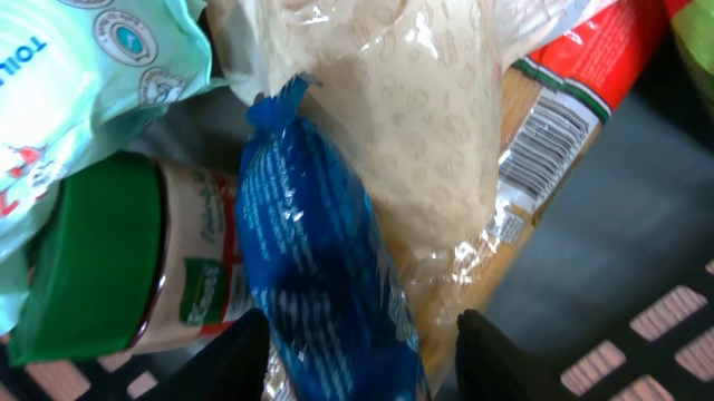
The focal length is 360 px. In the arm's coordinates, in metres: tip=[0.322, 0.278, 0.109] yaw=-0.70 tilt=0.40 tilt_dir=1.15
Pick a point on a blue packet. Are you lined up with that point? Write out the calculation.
Blue packet: at (324, 280)
Where the gripper would land: (376, 257)
Offset right in the picture ≈ -0.006 m
Offset up in the picture ≈ 0.016 m, ignoring height (the point only appears below the landing spot because of the viewpoint)
Picture right, in the arm's axes = (cos(yaw), sin(yaw)) = (cos(-0.70), sin(-0.70)) = (0.765, -0.644)
Picture up, in the arm's axes = (-sin(yaw), cos(yaw)) = (0.644, 0.765)
Move = offset right · picture right + offset up · picture up = -0.006 · (0.765, -0.644) + 0.016 · (0.644, 0.765) = (0.006, 0.016) m
Goal = tip + move = (0.322, 0.278) + (0.006, 0.016) = (0.328, 0.294) m
Distance to move = √(0.006² + 0.016²) = 0.017 m
Lined up (within 0.02 m)? 0.017 < 0.02, so yes
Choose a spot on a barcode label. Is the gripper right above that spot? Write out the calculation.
Barcode label: at (559, 126)
Where the gripper would land: (376, 257)
Offset right in the picture ≈ 0.071 m
Offset up in the picture ≈ 0.060 m
Picture right, in the arm's axes = (cos(yaw), sin(yaw)) = (cos(-0.70), sin(-0.70)) = (0.765, -0.644)
Picture up, in the arm's axes = (-sin(yaw), cos(yaw)) = (0.644, 0.765)
Move = offset right · picture right + offset up · picture up = 0.071 · (0.765, -0.644) + 0.060 · (0.644, 0.765) = (0.093, 0.000) m
Goal = tip + move = (0.322, 0.278) + (0.093, 0.000) = (0.415, 0.278) m
Distance to move = √(0.093² + 0.000²) = 0.093 m
Lined up (within 0.02 m)? 0.093 ≥ 0.02, so no
